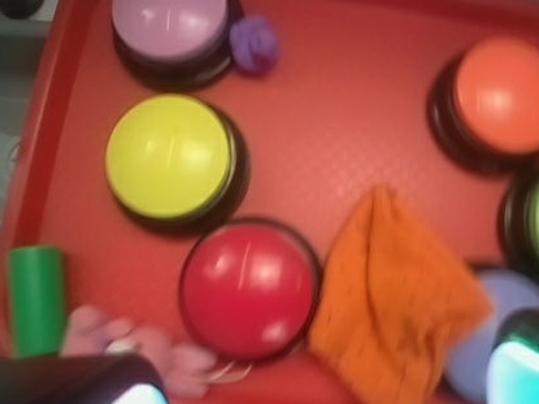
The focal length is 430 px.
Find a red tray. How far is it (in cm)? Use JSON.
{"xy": [334, 127], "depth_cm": 28.2}
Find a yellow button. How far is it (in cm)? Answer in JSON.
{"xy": [169, 157], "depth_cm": 23.9}
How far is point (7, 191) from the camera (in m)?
0.27
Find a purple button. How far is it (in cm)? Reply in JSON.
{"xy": [169, 1], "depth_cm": 25.2}
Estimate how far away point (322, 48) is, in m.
0.29
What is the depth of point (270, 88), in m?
0.28
